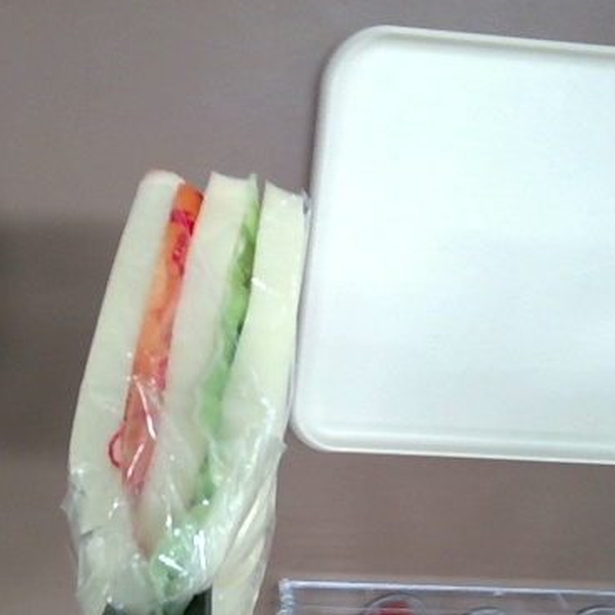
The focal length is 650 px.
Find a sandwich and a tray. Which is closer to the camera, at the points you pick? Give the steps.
Sandwich: pixel (188, 390), depth ≈ 15.7 cm
Tray: pixel (540, 238), depth ≈ 42.0 cm
Depths: 15.7 < 42.0
Closer: sandwich
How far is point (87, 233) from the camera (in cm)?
41.0
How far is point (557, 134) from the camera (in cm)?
39.7
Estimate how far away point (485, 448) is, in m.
0.475
